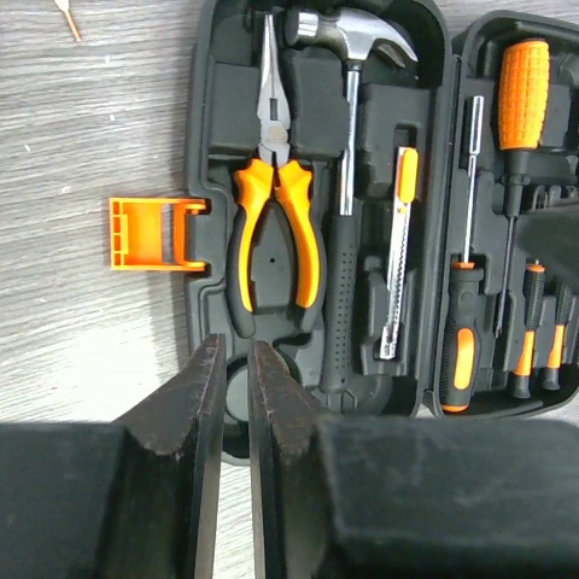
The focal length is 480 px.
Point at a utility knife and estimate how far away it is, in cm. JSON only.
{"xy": [401, 241], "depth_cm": 27.5}
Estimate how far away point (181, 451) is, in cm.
6.4
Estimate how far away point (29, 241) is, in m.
0.231
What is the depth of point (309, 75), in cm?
23.7
